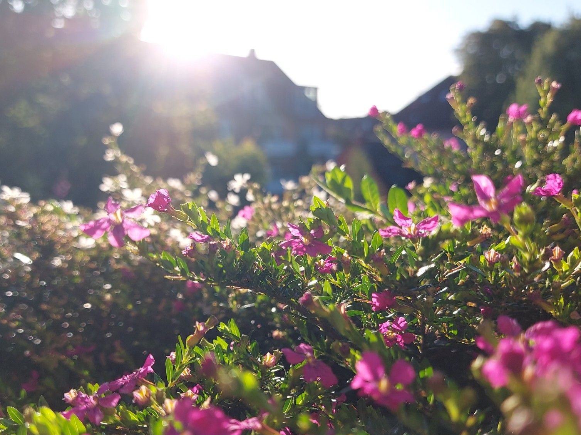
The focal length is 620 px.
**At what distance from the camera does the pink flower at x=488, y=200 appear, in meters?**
Approximately 0.135 meters.

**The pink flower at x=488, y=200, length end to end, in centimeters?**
1.7 centimeters, roughly.

